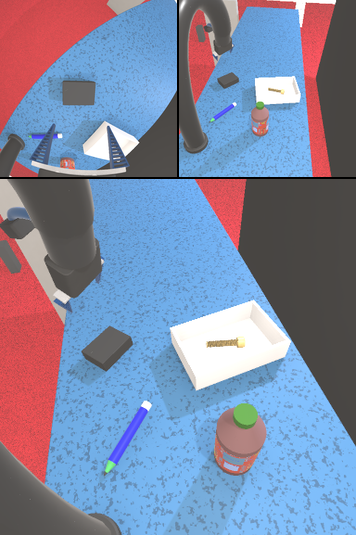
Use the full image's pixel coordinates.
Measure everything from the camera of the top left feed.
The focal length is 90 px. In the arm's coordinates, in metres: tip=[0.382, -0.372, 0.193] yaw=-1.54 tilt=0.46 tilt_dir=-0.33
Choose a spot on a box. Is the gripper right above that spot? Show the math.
Box: pixel (78, 92)
Spot straight below the gripper: (76, 97)
Error right in the picture ~ 0.007 m
Error up in the picture ~ 0.012 m
Picture right, in the arm's axes = (cos(yaw), sin(yaw)) = (cos(-1.54), sin(-1.54)) = (0.031, -1.000)
Picture up, in the arm's axes = (-sin(yaw), cos(yaw)) = (1.000, 0.031)
Move = error right * picture right + error up * picture up = 0.007 * (0.031, -1.000) + 0.012 * (1.000, 0.031) = (0.012, -0.007) m
Target = tip + move = (0.382, -0.372) + (0.012, -0.007) = (0.394, -0.379) m
Length of the move = sqrt(0.012**2 + (-0.007)**2) = 0.014 m
Lined up (within 0.02 m)? 0.014 < 0.02, so yes
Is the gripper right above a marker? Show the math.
Marker: pixel (42, 136)
Spot straight below the gripper: (76, 97)
Error right in the picture ~ -0.134 m
Error up in the picture ~ -0.157 m
Picture right, in the arm's axes = (cos(yaw), sin(yaw)) = (cos(-1.54), sin(-1.54)) = (0.031, -1.000)
Picture up, in the arm's axes = (-sin(yaw), cos(yaw)) = (1.000, 0.031)
Move = error right * picture right + error up * picture up = -0.134 * (0.031, -1.000) + (-0.157) * (1.000, 0.031) = (-0.161, 0.129) m
Target = tip + move = (0.382, -0.372) + (-0.161, 0.129) = (0.221, -0.243) m
Length of the move = sqrt((-0.161)**2 + 0.129**2) = 0.206 m
Lined up (within 0.02 m)? 0.206 >= 0.02, so no
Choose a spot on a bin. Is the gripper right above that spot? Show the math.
Bin: pixel (103, 144)
Spot straight below the gripper: (76, 97)
Error right in the picture ~ 0.112 m
Error up in the picture ~ -0.234 m
Picture right, in the arm's axes = (cos(yaw), sin(yaw)) = (cos(-1.54), sin(-1.54)) = (0.031, -1.000)
Picture up, in the arm's axes = (-sin(yaw), cos(yaw)) = (1.000, 0.031)
Move = error right * picture right + error up * picture up = 0.112 * (0.031, -1.000) + (-0.234) * (1.000, 0.031) = (-0.231, -0.119) m
Target = tip + move = (0.382, -0.372) + (-0.231, -0.119) = (0.151, -0.491) m
Length of the move = sqrt((-0.231)**2 + (-0.119)**2) = 0.260 m
Lined up (within 0.02 m)? 0.260 >= 0.02, so no
